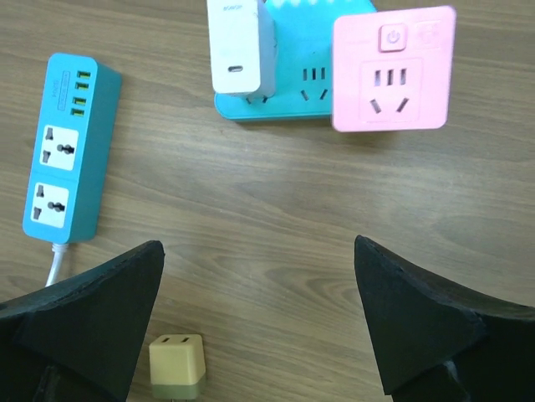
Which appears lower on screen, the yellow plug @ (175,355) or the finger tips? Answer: the yellow plug @ (175,355)
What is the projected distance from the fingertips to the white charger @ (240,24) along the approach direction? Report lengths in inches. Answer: 4.4
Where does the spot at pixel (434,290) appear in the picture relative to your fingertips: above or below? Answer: below
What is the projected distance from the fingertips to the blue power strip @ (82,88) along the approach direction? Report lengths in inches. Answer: 6.6
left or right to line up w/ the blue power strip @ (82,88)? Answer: left
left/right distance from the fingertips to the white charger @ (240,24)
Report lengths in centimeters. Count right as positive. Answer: -1.0
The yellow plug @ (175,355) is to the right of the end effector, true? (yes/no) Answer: no
